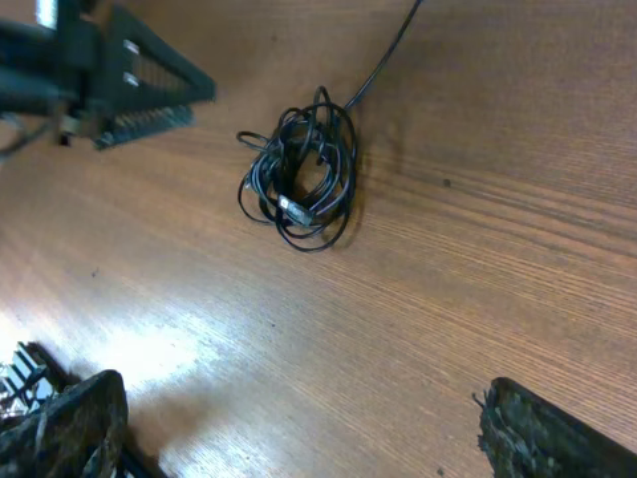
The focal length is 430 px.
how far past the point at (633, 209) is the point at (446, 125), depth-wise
7.7 cm.

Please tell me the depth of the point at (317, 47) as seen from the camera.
42.8 cm.

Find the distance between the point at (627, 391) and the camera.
24.0 cm.

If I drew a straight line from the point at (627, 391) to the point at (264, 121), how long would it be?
36.8 cm.

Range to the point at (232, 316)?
40.8 cm.

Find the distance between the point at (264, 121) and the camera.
44.4 cm.

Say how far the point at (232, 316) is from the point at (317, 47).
27.7 cm.

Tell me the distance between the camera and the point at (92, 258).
56.6 cm.

